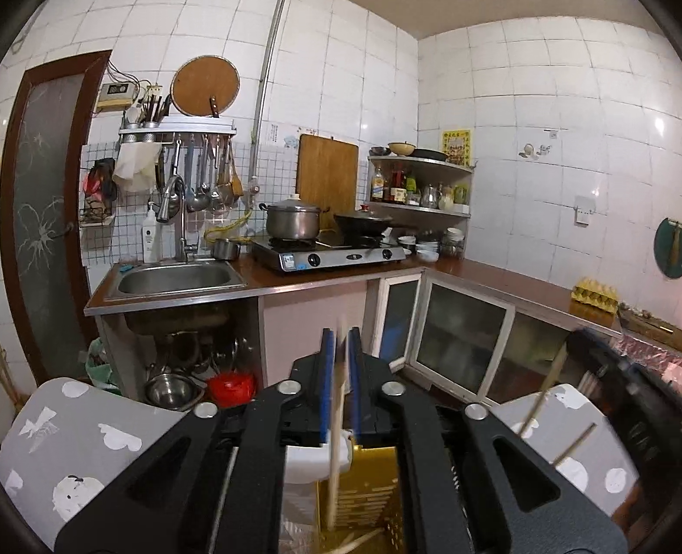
(1) Is the surface at <295, 299> nearer to the camera than the surface at <478, 257>, or the other way round?
Solution: the surface at <295, 299>
(2) What's the as-the-crow-flies distance from the surface at <461, 283> to the surface at <249, 116>?
Solution: 1372 mm
(3) Report the point-to-point distance between the surface at <295, 299> and the surface at <478, 257>.
Solution: 1303 mm
(4) Which is further off, the surface at <299, 329> or the surface at <278, 290>?
Solution: the surface at <299, 329>
(5) Straight-line distance, the surface at <278, 290> to the surface at <299, 329>?
Solution: 243 mm
